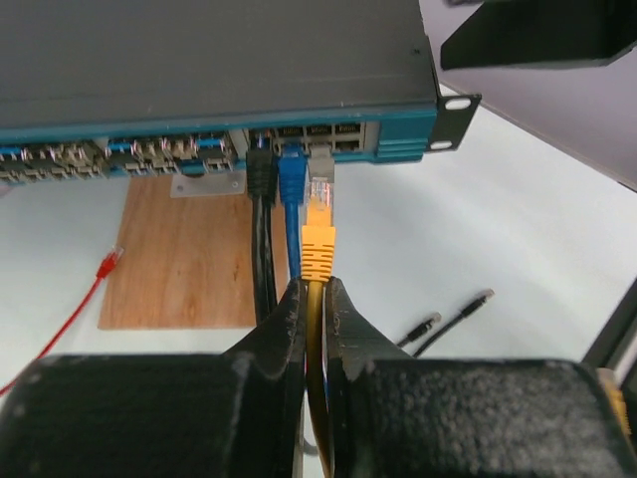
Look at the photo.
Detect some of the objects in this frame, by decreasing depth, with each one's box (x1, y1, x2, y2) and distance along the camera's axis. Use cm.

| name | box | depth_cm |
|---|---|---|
| metal bracket | [170, 171, 246, 198] | 51.1 |
| wooden board | [100, 176, 288, 330] | 47.4 |
| red ethernet cable | [0, 247, 123, 397] | 47.3 |
| blue ethernet cable | [279, 145, 307, 278] | 19.3 |
| metal bracket | [425, 94, 482, 152] | 18.8 |
| network switch | [0, 0, 480, 184] | 18.7 |
| black ethernet cable | [246, 140, 277, 325] | 18.3 |

